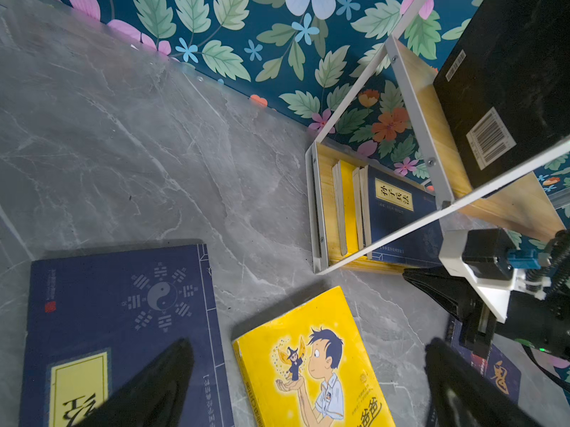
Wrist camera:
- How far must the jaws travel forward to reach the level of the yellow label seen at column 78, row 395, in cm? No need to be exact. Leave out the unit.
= 4
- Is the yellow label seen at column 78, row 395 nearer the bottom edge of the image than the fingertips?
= Yep.
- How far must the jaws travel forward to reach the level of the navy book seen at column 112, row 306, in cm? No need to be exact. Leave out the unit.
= 9
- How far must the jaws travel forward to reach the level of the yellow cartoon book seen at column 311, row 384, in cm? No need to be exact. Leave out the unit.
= 9
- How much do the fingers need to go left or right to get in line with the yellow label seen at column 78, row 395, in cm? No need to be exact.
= 16 left
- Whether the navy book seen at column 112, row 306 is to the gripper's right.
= Nope.
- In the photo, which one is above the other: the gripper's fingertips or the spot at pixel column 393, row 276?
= The spot at pixel column 393, row 276.
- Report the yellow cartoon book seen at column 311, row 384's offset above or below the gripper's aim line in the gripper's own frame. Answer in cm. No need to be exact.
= 18 down
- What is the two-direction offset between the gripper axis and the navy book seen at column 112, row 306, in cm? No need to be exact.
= 17 left, 7 down
